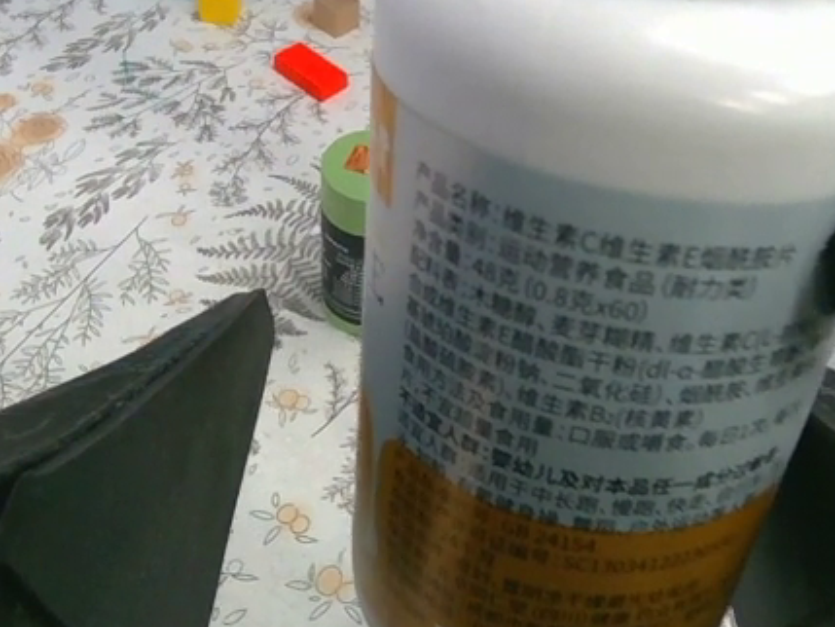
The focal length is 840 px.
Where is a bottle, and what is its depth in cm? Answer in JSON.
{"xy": [653, 39], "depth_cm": 5.7}
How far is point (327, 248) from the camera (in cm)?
41.7
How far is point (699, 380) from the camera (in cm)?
6.8
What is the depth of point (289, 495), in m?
0.392
